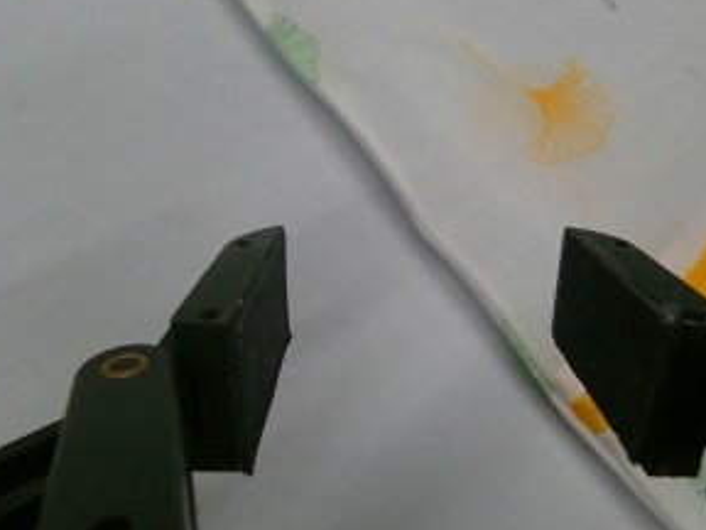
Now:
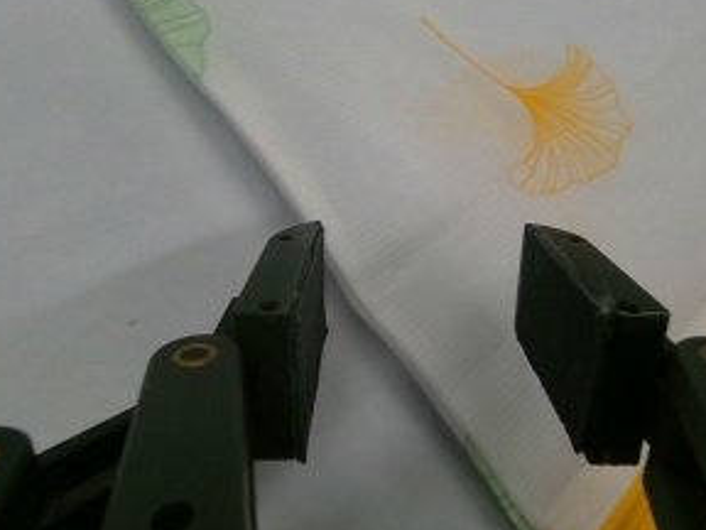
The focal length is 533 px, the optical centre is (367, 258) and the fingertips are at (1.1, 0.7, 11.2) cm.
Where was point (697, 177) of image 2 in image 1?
[665, 154]
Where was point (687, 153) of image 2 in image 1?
[657, 136]
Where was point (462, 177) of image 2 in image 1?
[492, 152]
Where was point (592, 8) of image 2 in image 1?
[584, 30]
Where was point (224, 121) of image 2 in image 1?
[331, 114]
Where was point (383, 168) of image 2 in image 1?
[438, 145]
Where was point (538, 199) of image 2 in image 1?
[546, 167]
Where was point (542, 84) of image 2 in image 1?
[549, 87]
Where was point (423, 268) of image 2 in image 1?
[469, 213]
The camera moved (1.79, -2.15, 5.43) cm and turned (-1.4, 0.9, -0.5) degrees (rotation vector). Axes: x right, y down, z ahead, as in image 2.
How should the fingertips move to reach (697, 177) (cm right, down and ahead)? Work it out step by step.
Same point in image 1: (665, 154)
Lens distortion: small
Without the rotation = (665, 154) rotated by (1.4, -0.9, 0.5) degrees = (657, 144)
Parallax in x = 657 - 697 = -40 px
Pixels from centre = 657 - 367 = 290 px
Depth = (focal length * move right - pixels from centre * move ahead) / parallax = (533 * 1.79 - 290 * 5.43) / (-40) = (954.07 - 1574.7) / (-40) = -620.63 / (-40) = 15.5 cm
Right of the camera = (x - centre x) * depth / focal length = (697 - 367) * 15.5 / 533 = 9.6 cm
Down from the camera = (y - centre y) * depth / focal length = (177 - 258) * 15.5 / 533 = -2.4 cm
Offset = (right, down, depth) - fingertips = (9.6, -2.4, 15.5) - (1.1, 0.7, 11.2) = (8.5, -3.1, 4.3) cm
Would the fingertips close on that exact spot? no
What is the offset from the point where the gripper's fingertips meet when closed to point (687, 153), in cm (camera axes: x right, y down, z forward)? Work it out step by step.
Same point in image 1: (657, 136)
Lens distortion: small
Without the rotation = (657, 136) rotated by (1.4, -0.9, 0.5) degrees = (649, 126)
Parallax in x = 649 - 687 = -38 px
Pixels from centre = 649 - 367 = 282 px
Depth = (focal length * move right - pixels from centre * move ahead) / parallax = (533 * 1.79 - 282 * 5.43) / (-38) = (954.07 - 1531.26) / (-38) = -577.19 / (-38) = 15.2 cm
Right of the camera = (x - centre x) * depth / focal length = (687 - 367) * 15.2 / 533 = 9.1 cm
Down from the camera = (y - centre y) * depth / focal length = (153 - 258) * 15.2 / 533 = -3.0 cm
Offset = (right, down, depth) - fingertips = (9.1, -3.0, 15.2) - (1.1, 0.7, 11.2) = (8.0, -3.7, 4.0) cm
Would the fingertips close on that exact spot? no
